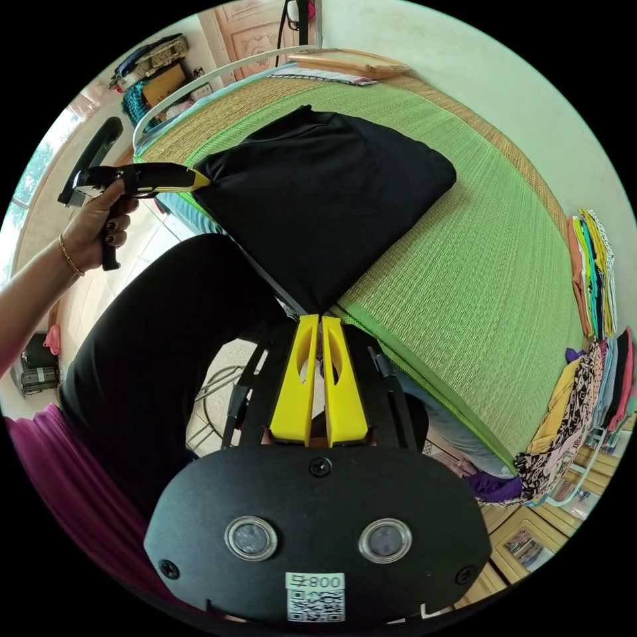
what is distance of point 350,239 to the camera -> 22.6 cm.
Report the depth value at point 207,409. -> 86.4 cm.
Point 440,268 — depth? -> 24.3 cm.
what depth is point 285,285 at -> 21.8 cm.
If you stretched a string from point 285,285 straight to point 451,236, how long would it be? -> 28.6 cm.
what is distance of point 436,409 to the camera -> 24.7 cm.
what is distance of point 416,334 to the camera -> 23.0 cm.
